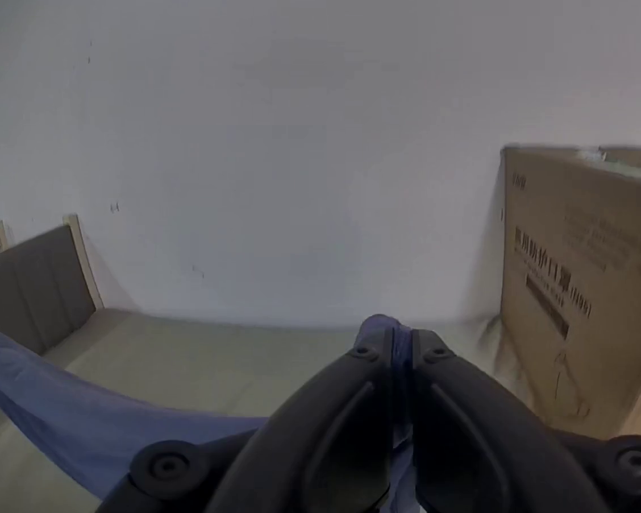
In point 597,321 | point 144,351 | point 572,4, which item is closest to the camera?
point 597,321

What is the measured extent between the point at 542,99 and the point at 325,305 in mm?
836

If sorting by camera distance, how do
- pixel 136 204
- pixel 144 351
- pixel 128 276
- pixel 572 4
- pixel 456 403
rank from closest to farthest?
1. pixel 456 403
2. pixel 572 4
3. pixel 144 351
4. pixel 136 204
5. pixel 128 276

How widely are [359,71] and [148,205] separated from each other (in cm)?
77.7

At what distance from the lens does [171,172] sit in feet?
3.018

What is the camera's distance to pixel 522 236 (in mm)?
623

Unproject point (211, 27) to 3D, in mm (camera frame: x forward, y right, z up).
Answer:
(736, -349, 611)

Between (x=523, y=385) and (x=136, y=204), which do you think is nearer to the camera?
(x=523, y=385)

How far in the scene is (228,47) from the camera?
748 millimetres

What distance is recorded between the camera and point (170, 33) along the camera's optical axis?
766 mm

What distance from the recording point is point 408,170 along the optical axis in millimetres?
767

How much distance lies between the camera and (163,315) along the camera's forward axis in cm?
111.4

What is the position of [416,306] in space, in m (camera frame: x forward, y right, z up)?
(0.903, 0.270, -0.149)

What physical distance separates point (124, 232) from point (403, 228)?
0.951m

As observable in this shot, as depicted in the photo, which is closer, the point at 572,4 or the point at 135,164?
the point at 572,4

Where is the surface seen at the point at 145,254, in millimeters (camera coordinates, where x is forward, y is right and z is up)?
(1058, -620, -16)

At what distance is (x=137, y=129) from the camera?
0.899 metres

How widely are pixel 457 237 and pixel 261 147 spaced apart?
580 mm

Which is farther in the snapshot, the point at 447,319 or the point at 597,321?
the point at 447,319

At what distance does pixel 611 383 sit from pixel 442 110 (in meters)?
0.683

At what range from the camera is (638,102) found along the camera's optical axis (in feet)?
1.701

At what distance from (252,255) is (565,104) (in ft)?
3.201

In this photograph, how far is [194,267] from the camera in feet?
3.346
